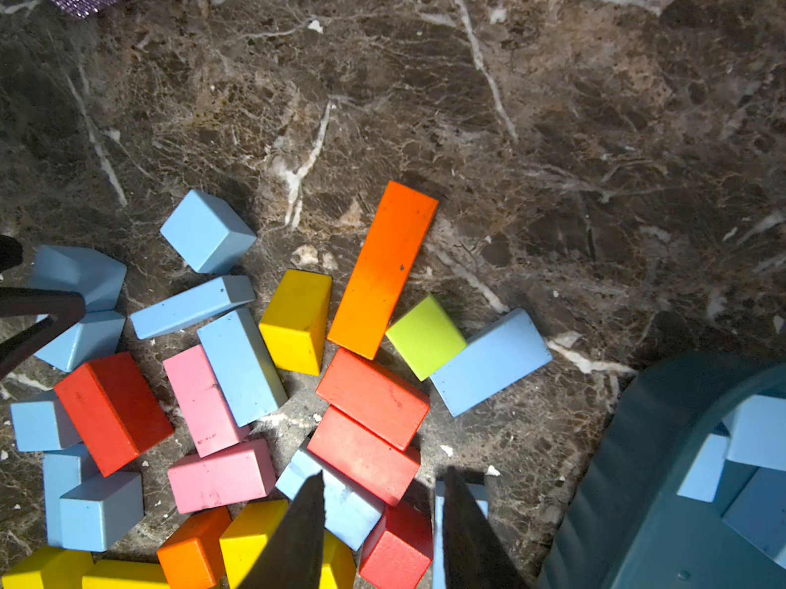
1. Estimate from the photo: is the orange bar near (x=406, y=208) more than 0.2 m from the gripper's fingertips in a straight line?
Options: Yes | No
No
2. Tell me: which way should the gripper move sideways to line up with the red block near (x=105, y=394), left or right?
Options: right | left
left
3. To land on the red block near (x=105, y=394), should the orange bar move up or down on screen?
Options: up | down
down
